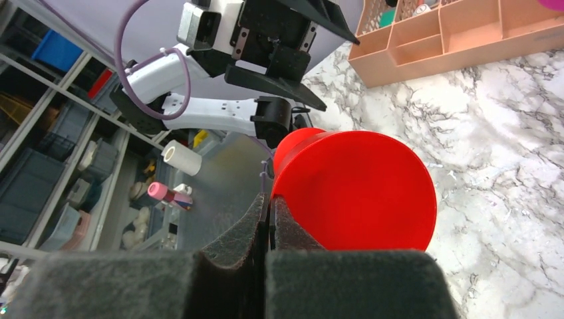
**Need depth of the bowl at (355, 193) from the camera. Round it.**
~6 in

**Need depth of the surface at (29, 104) from the camera. Round it.**
~81 in

**Need depth of the surface at (44, 63) from the camera. Round it.**
~80 in

**Need depth of the surface at (338, 167) from the camera. Round it.**
~6 in

